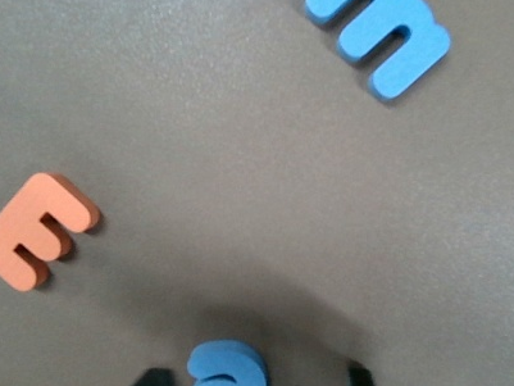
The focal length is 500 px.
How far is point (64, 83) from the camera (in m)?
0.140
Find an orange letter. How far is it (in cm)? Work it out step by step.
Position in the image: (23, 237)
Edges: (6, 203), (62, 254)
Apparent size = √((62 - 6)² + (254 - 203)²) = 76 px
Real size ≈ 2.1 cm
Distance = focal length · real size / apparent size = 500 · 2.1 / 76 = 13.8 cm
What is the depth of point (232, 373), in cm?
14.4
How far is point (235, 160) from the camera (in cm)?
14.4
